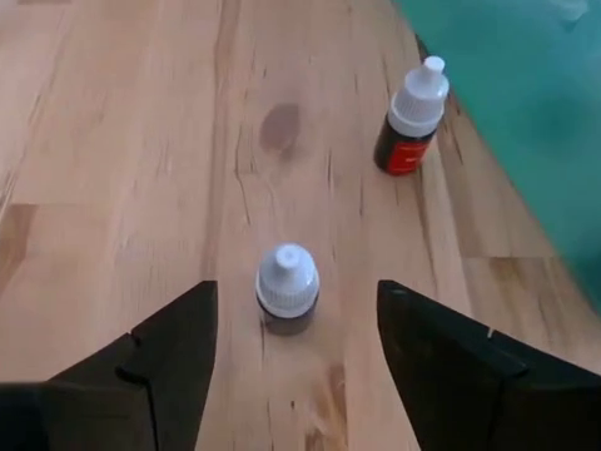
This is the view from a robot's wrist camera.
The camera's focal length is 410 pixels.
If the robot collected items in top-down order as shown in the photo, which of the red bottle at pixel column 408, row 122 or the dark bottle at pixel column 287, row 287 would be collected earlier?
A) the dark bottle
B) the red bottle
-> B) the red bottle
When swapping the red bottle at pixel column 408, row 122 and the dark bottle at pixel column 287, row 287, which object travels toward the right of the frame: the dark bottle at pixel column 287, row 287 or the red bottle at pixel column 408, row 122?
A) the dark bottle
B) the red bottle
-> A) the dark bottle
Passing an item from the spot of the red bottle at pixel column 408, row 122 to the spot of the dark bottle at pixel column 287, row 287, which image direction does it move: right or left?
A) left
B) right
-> A) left
